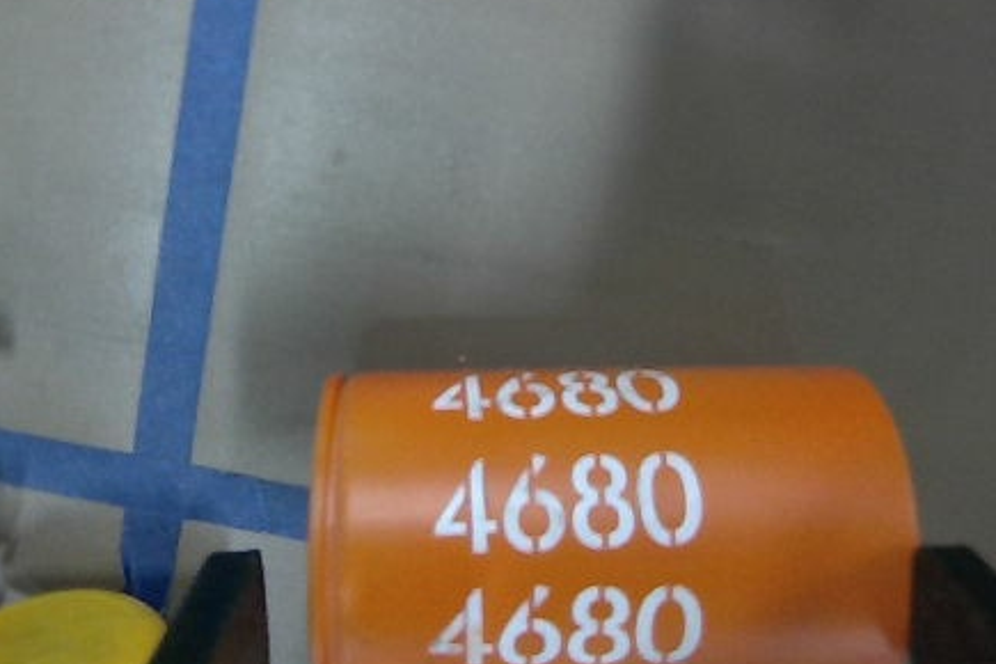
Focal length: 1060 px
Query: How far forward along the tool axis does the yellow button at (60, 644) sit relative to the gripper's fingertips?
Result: 0.006 m
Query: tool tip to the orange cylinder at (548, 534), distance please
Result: 0.029 m
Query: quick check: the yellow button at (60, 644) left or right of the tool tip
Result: left
